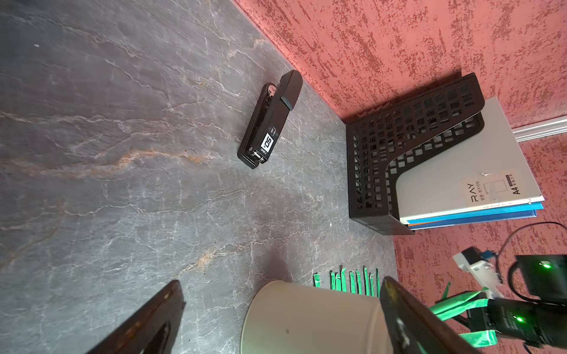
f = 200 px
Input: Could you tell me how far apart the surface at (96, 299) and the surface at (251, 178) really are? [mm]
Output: ~179 millimetres
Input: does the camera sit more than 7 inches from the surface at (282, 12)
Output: yes
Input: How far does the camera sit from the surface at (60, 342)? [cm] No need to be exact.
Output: ~13 centimetres
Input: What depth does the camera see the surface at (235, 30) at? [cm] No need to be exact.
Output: ~30 centimetres
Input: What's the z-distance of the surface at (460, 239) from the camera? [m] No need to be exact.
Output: ~0.65 metres
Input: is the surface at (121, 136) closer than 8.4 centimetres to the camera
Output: no
